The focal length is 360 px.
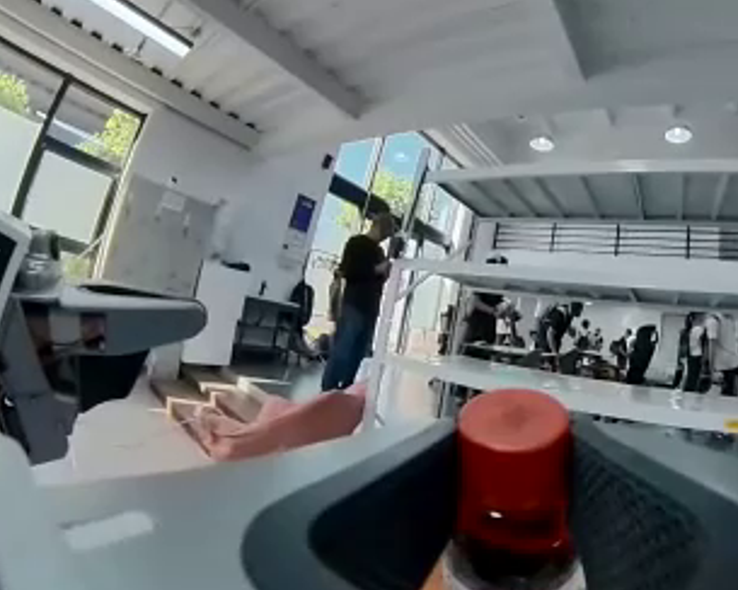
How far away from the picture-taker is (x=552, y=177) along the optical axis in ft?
4.064

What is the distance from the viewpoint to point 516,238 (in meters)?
7.025

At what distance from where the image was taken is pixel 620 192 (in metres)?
1.162

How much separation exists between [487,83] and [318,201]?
3.200 meters

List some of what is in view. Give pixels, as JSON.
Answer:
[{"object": "bottle", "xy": [516, 545]}]

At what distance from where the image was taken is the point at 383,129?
277.7cm

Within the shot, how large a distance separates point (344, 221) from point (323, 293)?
1.074 m

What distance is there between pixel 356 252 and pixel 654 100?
89.89 inches

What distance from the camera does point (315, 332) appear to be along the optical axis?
5.208 m

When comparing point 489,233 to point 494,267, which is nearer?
point 494,267

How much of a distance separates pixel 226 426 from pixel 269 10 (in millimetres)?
2336

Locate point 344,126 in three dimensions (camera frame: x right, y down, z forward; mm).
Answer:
(-267, -1398, 3013)

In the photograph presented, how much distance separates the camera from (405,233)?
5.161 feet

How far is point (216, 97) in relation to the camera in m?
3.533

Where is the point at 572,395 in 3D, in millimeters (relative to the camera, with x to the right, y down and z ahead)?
(606, 337, 1010)

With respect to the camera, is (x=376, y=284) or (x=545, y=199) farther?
(x=376, y=284)

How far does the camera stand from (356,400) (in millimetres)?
1567

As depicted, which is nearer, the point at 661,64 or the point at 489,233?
the point at 661,64
